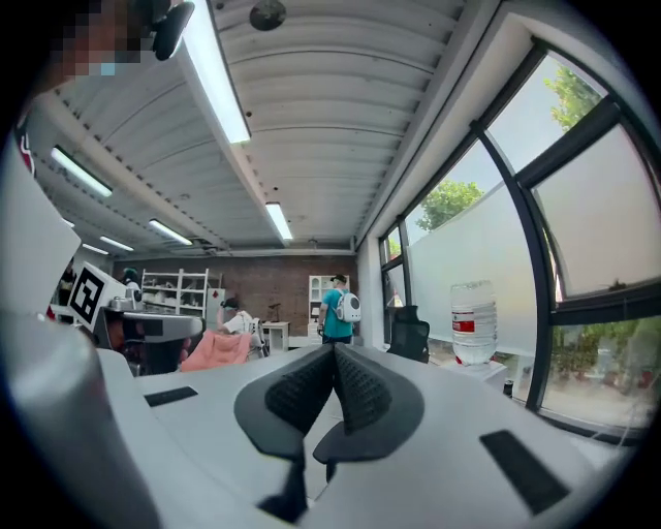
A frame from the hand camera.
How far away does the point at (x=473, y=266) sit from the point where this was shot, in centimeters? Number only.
122

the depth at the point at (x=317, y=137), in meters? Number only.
1.51

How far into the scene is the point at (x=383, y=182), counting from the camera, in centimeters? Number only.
218

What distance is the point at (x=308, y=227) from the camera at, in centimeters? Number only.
381

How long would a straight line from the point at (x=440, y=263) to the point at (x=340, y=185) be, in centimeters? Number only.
189

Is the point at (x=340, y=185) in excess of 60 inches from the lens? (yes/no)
Yes

